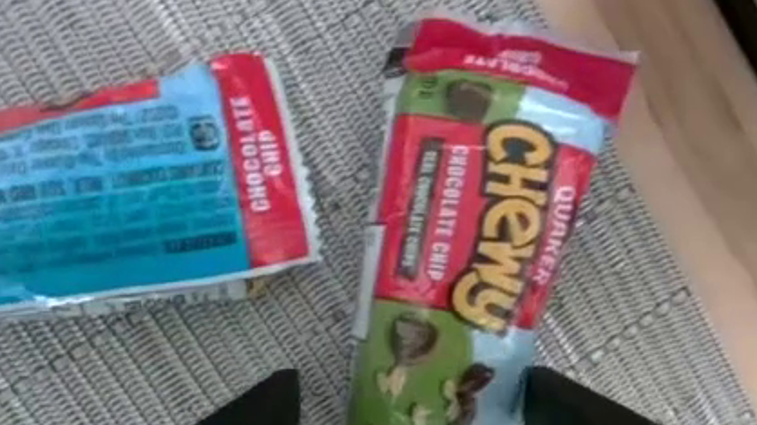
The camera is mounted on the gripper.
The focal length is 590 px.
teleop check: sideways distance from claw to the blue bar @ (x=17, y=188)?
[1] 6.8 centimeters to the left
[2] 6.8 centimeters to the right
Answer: 1
